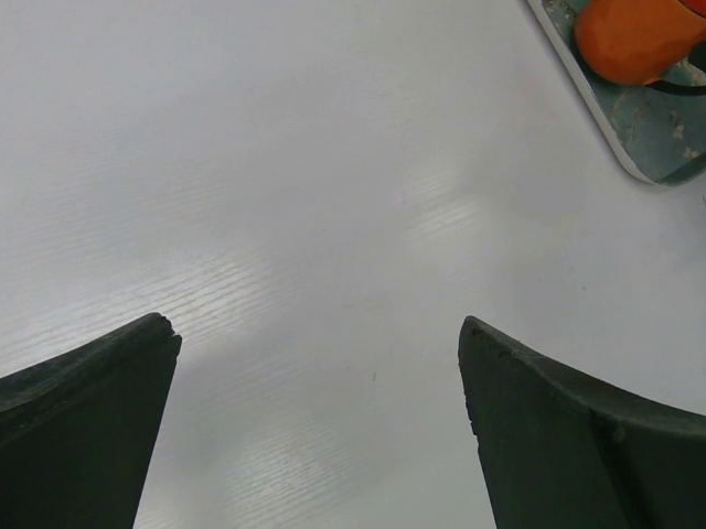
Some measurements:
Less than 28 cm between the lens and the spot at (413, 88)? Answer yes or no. no
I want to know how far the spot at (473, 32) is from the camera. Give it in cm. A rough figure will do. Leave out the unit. 40
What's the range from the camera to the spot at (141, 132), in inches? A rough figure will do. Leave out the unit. 12
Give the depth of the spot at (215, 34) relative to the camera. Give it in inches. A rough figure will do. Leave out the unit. 13
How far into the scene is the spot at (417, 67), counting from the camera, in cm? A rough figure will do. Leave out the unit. 38
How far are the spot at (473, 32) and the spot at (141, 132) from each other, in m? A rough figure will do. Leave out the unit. 0.27
